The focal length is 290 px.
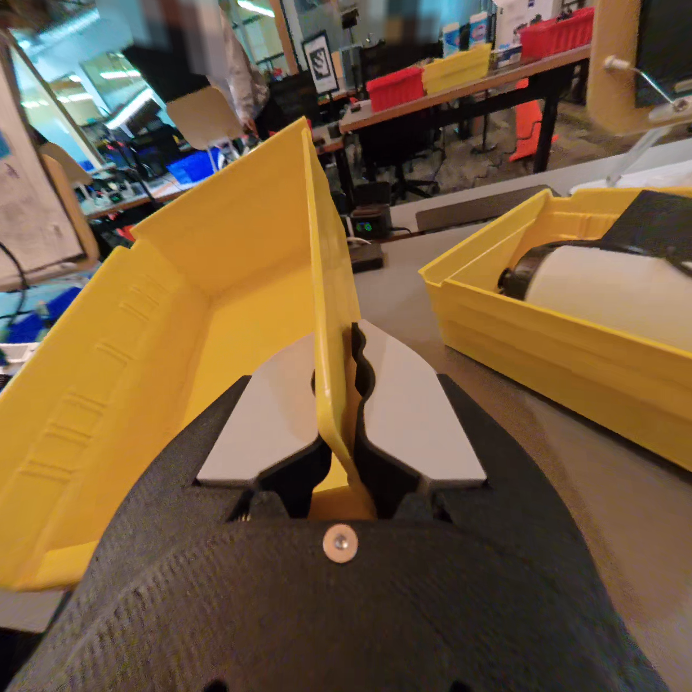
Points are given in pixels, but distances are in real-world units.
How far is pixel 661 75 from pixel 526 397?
1.268 feet

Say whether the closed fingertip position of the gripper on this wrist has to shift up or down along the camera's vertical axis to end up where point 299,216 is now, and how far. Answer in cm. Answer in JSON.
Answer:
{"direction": "up", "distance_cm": 12.3}

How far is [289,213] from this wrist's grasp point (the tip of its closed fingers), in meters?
0.204

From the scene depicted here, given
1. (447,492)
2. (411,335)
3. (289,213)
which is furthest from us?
(411,335)

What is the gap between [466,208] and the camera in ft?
1.939

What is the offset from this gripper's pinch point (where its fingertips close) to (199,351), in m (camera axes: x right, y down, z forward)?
(-0.148, 0.015, 0.152)

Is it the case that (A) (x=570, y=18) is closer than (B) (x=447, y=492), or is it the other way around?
(B) (x=447, y=492)

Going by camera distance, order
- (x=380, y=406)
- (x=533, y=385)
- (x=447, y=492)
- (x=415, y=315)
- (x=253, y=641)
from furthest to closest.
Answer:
(x=415, y=315) > (x=533, y=385) > (x=380, y=406) > (x=447, y=492) > (x=253, y=641)

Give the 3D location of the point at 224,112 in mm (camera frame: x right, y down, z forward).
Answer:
(-623, -1198, 1488)

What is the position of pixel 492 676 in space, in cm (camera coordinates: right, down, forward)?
(1.9, 4.2, 3.7)

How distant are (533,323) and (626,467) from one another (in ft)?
0.431

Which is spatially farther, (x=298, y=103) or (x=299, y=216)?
(x=298, y=103)

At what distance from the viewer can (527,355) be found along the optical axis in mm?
245

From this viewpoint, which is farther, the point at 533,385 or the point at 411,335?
the point at 411,335

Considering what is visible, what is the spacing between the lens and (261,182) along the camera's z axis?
27.5 centimetres

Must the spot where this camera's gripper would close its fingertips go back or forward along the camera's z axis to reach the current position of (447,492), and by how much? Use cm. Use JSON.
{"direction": "back", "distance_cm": 8.2}

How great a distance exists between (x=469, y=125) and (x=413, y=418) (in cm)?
457.7

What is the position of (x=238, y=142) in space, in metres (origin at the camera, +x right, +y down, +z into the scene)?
(-0.663, -1.249, 1.782)

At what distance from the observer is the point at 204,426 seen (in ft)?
0.251

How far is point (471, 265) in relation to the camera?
0.316 m

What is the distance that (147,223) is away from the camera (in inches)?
11.54

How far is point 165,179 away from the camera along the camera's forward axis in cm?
209.8

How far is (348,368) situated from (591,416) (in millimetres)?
229

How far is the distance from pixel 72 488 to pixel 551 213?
50.6 cm

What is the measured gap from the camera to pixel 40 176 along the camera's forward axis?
0.606 meters

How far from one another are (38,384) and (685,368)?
1.251ft

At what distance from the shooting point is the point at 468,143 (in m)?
3.307
